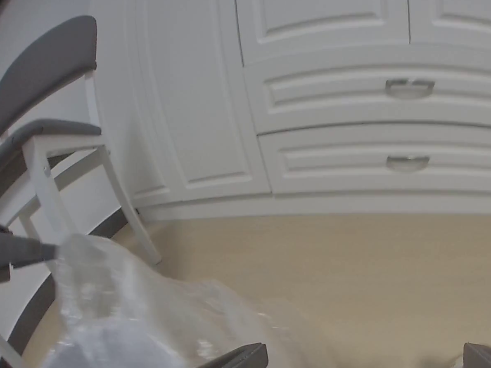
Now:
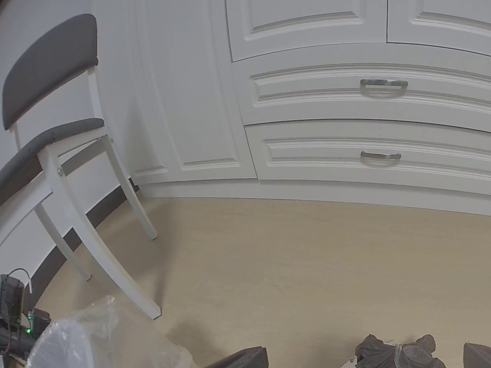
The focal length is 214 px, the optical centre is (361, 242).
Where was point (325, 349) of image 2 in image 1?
out of view
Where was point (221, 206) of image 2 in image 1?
[231, 225]
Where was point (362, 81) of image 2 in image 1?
[387, 82]
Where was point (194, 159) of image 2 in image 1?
[200, 176]
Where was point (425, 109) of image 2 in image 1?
[452, 109]
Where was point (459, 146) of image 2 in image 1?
[486, 145]
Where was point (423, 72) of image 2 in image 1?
[448, 72]
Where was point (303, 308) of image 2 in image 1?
[348, 330]
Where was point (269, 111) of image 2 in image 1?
[285, 117]
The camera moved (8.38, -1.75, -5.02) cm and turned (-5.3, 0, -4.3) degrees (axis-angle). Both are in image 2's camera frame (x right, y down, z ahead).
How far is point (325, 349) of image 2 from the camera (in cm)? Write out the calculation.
Match in image 1: out of view, so can't triangulate
Estimated depth ~ 34.4 cm
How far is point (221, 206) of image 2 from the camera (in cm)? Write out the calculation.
Match in image 1: (231, 225)
Lens distortion: too large to triangulate
Estimated depth ~ 69.7 cm
